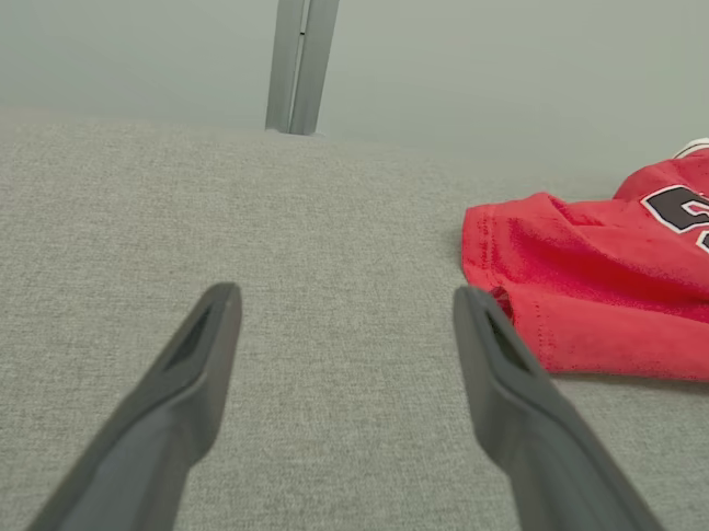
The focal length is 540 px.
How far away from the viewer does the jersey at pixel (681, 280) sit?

29 centimeters

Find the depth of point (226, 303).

10 centimeters

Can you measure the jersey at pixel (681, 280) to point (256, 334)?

22 centimeters

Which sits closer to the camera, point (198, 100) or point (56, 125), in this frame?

Point (56, 125)

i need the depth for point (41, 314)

21 centimeters

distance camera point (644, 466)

22 centimeters

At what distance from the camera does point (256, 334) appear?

23 centimeters

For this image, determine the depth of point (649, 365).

25 centimeters

